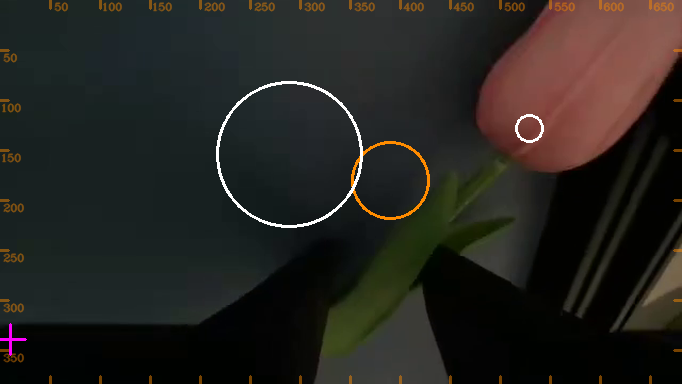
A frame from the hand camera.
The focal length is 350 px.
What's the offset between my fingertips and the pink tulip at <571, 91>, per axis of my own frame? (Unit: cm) 3.6 cm right / 5.1 cm up / 2.3 cm back
